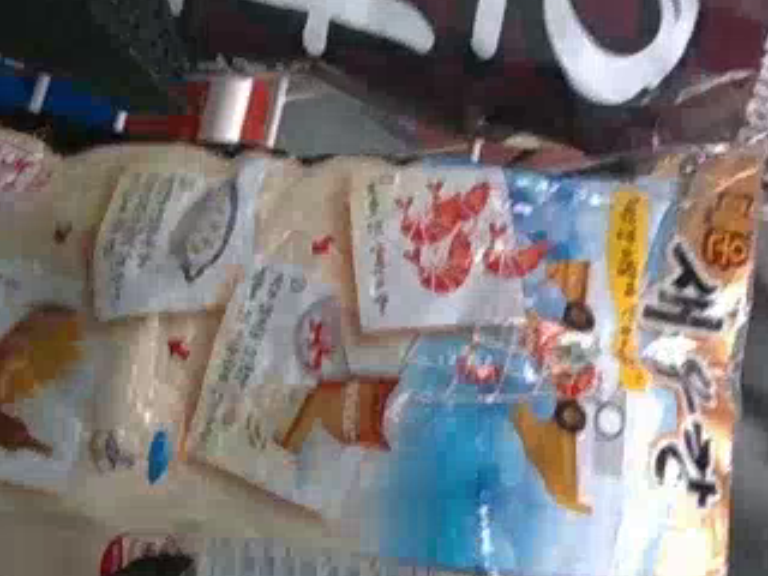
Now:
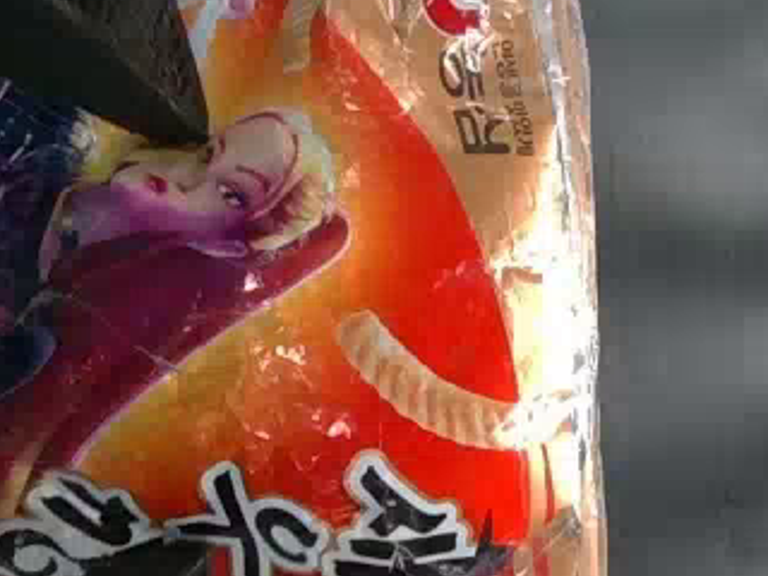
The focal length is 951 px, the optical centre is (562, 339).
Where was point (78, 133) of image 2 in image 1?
out of view
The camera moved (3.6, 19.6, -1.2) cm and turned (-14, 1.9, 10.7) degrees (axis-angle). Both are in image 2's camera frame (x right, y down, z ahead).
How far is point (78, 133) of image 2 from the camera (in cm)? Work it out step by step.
Same point in image 1: out of view, so can't triangulate
Depth ≈ 17.3 cm
